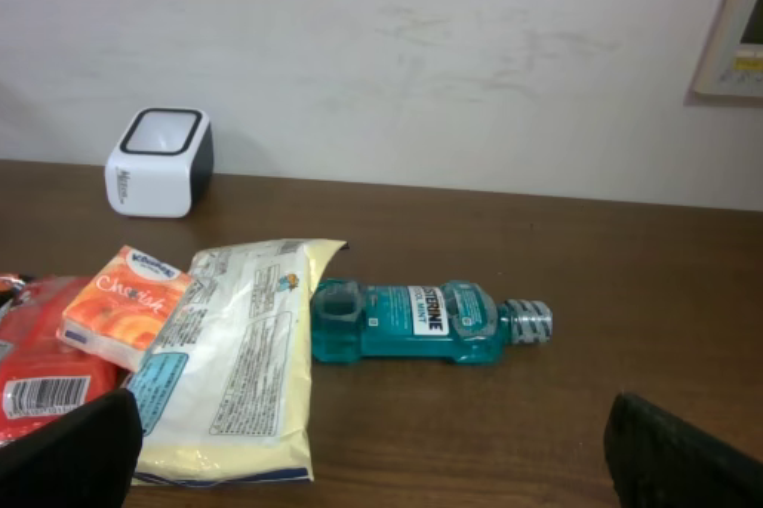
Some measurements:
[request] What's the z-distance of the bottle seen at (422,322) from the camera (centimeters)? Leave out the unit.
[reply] 33.4
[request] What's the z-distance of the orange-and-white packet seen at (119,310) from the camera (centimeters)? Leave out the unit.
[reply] 30.9
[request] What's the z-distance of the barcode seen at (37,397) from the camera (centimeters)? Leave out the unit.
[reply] 26.3
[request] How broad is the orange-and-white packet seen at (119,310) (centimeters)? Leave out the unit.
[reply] 5.5
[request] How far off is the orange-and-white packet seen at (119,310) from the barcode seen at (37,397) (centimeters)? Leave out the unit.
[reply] 6.6
